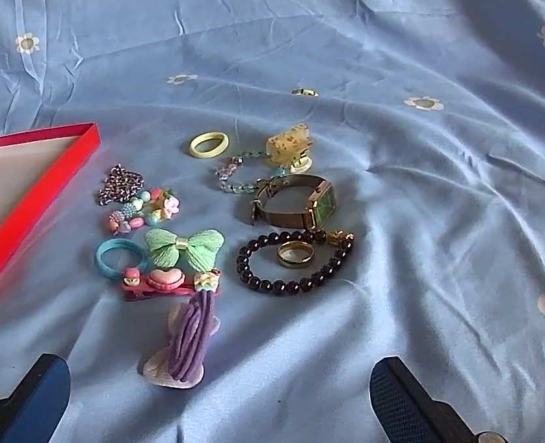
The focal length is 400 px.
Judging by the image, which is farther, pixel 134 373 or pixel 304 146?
pixel 304 146

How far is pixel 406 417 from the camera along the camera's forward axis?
87 millimetres

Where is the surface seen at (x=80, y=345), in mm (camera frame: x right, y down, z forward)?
(-103, 67, 192)

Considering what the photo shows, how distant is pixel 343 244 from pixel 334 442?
0.393ft

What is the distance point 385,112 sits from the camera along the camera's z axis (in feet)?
1.20

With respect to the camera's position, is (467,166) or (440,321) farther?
(467,166)

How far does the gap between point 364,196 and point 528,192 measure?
0.462ft

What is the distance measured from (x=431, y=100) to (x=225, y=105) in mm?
243

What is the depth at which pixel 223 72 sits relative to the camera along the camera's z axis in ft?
1.78

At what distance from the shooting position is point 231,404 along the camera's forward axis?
16.8 centimetres

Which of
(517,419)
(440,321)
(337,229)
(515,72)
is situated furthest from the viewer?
(515,72)

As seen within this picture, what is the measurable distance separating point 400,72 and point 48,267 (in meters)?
0.49

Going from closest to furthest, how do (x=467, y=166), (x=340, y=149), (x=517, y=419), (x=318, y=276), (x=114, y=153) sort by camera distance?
(x=517, y=419) < (x=318, y=276) < (x=467, y=166) < (x=340, y=149) < (x=114, y=153)

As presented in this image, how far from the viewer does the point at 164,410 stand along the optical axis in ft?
0.54

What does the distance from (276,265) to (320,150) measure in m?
0.14

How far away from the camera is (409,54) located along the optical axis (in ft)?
1.77

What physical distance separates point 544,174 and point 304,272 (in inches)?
9.32

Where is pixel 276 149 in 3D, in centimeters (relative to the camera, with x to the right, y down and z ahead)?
(0.4, -5.9, 32.3)

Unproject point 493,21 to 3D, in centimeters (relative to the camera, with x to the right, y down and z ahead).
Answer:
(36.0, -31.8, 50.8)

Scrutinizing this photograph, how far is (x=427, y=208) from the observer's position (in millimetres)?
269

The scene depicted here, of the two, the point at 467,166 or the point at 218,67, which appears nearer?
the point at 467,166

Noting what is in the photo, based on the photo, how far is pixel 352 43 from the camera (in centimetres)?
55.1

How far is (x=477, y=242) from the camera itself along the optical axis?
0.23 m
